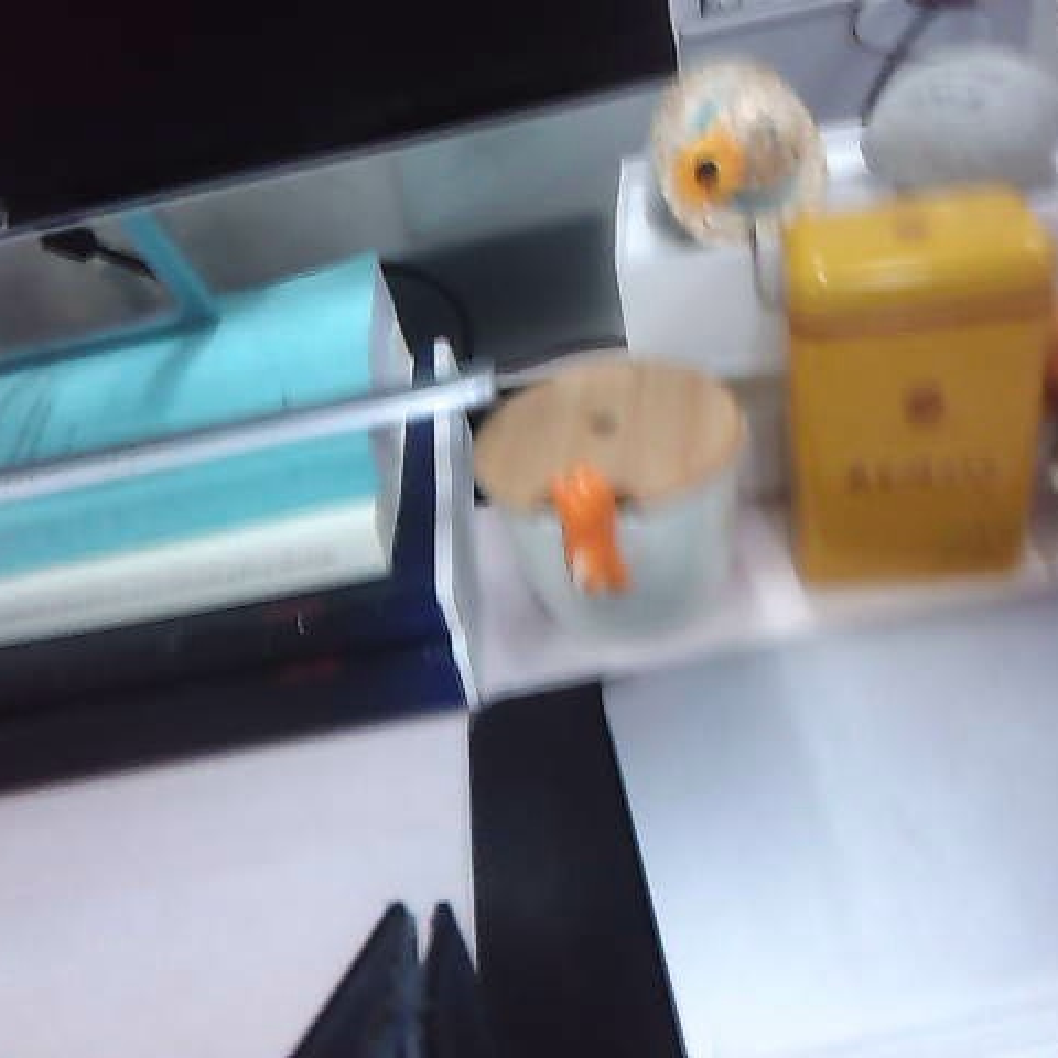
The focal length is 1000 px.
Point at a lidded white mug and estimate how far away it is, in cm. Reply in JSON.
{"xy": [609, 521], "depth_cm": 33.4}
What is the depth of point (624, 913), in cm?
30.4
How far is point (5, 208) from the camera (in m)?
0.374
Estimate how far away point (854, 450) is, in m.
0.367
